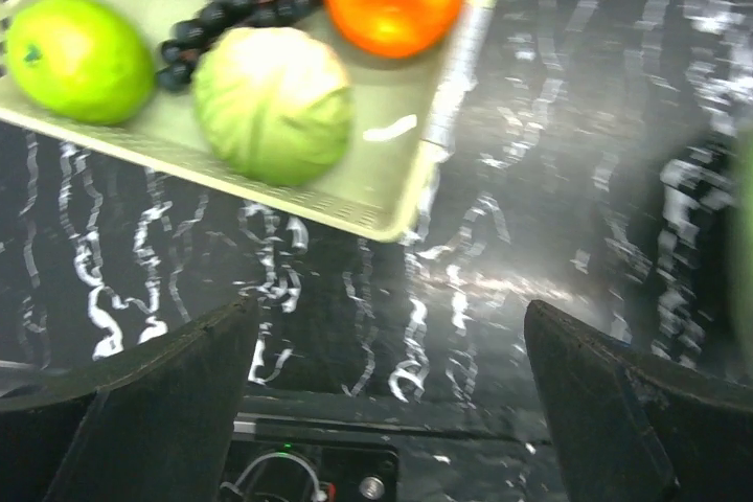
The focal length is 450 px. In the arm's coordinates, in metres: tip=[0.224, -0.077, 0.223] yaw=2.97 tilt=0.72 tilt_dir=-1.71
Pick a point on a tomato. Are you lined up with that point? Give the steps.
Tomato: at (393, 28)
Where the gripper would land if lowered vertically: (400, 235)
Offset right in the image ≈ -0.004 m
Offset up in the image ≈ 0.136 m
Image right, in the arm's axes = (cos(yaw), sin(yaw)) = (cos(2.97), sin(2.97)) = (-0.985, 0.171)
Image up, in the arm's axes = (-sin(yaw), cos(yaw)) = (-0.171, -0.985)
Move = offset right * image right + offset up * image up = -0.004 * (-0.985, 0.171) + 0.136 * (-0.171, -0.985) = (-0.019, -0.135) m
New position = tip + move = (0.224, -0.077) + (-0.019, -0.135) = (0.205, -0.212) m
Distance to move = sqrt((-0.019)^2 + (-0.135)^2) = 0.136 m
Lined up (within 0.02 m)? 0.136 >= 0.02, so no
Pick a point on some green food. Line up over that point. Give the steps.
Green food: at (270, 83)
Where the gripper would land if lowered vertically: (400, 235)
Offset right in the image ≈ -0.070 m
Offset up in the image ≈ 0.094 m
Image right, in the arm's axes = (cos(yaw), sin(yaw)) = (cos(2.97), sin(2.97)) = (-0.985, 0.171)
Image up, in the arm's axes = (-sin(yaw), cos(yaw)) = (-0.171, -0.985)
Move = offset right * image right + offset up * image up = -0.070 * (-0.985, 0.171) + 0.094 * (-0.171, -0.985) = (0.053, -0.105) m
New position = tip + move = (0.224, -0.077) + (0.053, -0.105) = (0.277, -0.182) m
Distance to move = sqrt(0.053^2 + (-0.105)^2) = 0.118 m
Lined up already (within 0.02 m)? 0.118 >= 0.02, so no
